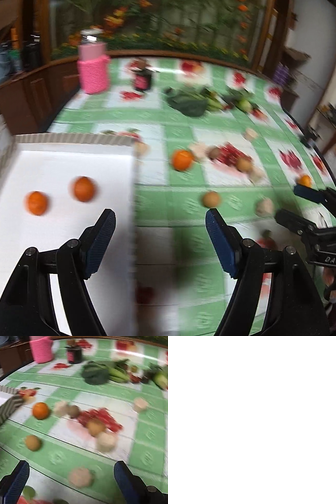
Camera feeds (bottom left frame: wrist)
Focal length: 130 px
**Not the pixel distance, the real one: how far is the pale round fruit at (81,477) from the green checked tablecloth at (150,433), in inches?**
Estimated: 5.6 inches.

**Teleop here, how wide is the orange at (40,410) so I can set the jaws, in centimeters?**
I'd say 3.3 centimeters.

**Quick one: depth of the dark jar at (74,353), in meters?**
It's roughly 0.408 meters from the lens.

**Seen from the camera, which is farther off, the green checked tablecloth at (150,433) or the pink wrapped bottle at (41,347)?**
The pink wrapped bottle.

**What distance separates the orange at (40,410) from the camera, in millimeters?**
It's about 236 millimeters away.

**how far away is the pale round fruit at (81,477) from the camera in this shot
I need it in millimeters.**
The pale round fruit at (81,477) sits about 147 millimeters away.

